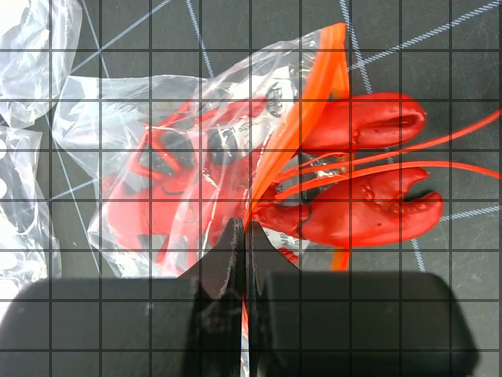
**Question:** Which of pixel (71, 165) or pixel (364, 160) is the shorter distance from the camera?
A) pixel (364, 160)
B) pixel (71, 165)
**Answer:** A)

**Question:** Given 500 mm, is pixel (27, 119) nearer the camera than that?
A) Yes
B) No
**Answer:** A)

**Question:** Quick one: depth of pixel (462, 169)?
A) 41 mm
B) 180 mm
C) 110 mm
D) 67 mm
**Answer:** B)

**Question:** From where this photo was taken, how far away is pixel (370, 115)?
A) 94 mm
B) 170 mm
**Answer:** B)

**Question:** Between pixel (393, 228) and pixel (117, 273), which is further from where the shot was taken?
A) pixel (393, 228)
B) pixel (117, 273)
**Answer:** B)

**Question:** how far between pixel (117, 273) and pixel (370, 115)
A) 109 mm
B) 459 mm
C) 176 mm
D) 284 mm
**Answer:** D)

